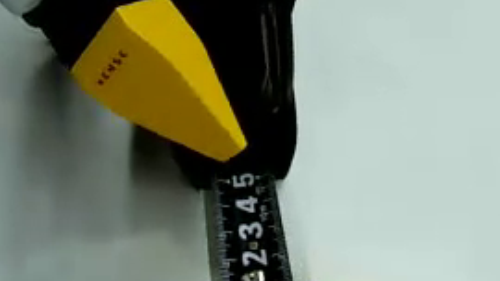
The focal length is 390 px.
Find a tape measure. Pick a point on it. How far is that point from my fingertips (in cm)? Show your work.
Where the fingertips would meet: at (276, 274), depth: about 12.5 cm
Tape measure: at (249, 244), depth: about 12.0 cm
Ahead = object depth - fingertip depth = 12.0 - 12.5 = -0.5 cm
Right of the fingertips: about -0.9 cm
Down from the fingertips: about -1.4 cm
Distance = sqrt(ahead^2 + right^2 + down^2) = sqrt((-0.5)^2 + (-0.9)^2 + (-1.4)^2) = 1.7 cm
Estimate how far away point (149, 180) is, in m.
0.160
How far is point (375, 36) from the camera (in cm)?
20.1
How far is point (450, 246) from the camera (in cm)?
13.1
